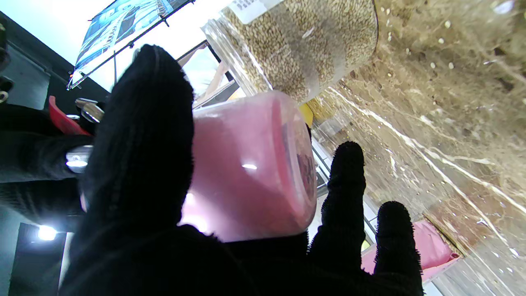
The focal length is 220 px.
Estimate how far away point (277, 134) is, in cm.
8.5
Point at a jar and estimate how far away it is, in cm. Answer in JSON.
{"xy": [300, 45], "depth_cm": 12.5}
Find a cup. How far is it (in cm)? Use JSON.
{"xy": [247, 165], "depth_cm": 8.6}
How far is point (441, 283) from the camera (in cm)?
37.3
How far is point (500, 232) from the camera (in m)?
0.15
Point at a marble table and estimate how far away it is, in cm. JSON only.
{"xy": [452, 82], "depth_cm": 11.2}
